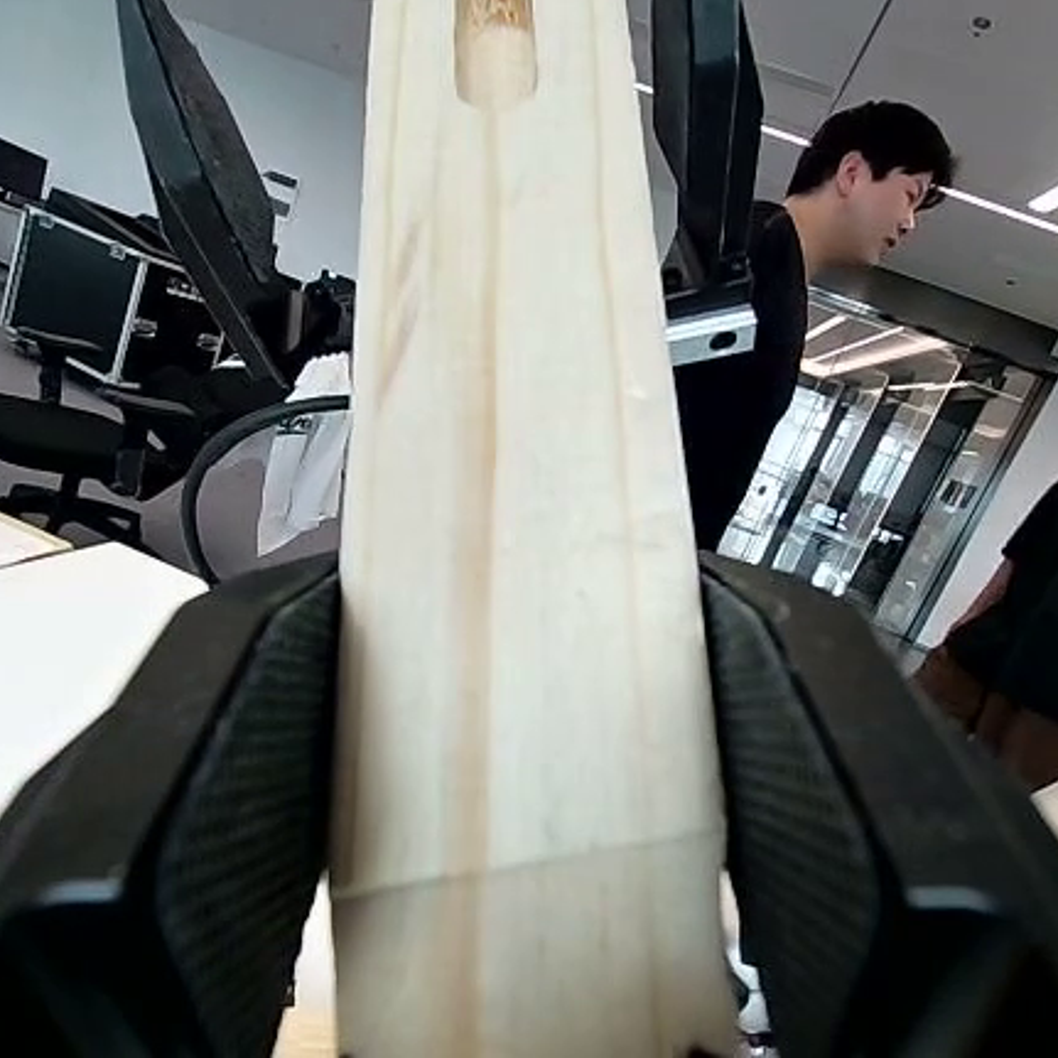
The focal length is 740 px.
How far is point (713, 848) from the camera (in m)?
0.07
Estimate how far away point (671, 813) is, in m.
0.07
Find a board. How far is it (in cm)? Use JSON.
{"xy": [531, 835], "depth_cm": 7.2}
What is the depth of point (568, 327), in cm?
9.4
